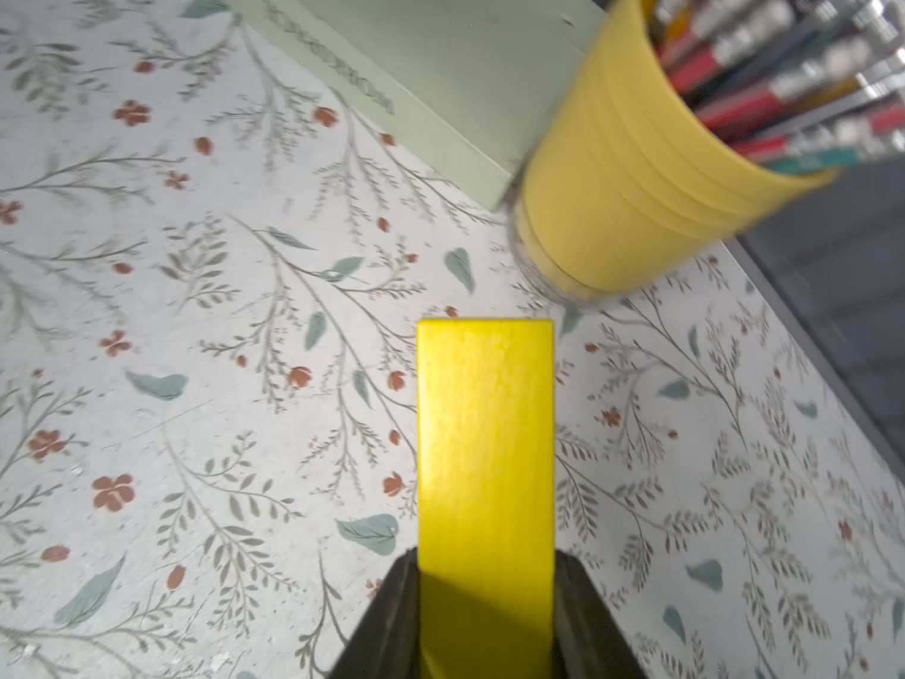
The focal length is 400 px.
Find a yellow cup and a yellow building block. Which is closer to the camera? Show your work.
Yellow cup: at (637, 189), depth: about 17.3 cm
Yellow building block: at (487, 533), depth: about 8.2 cm
Compare the depths: 8.2 < 17.3
Closer: yellow building block
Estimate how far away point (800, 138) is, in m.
0.129
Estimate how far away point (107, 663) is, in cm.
17.4
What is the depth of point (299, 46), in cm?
26.0
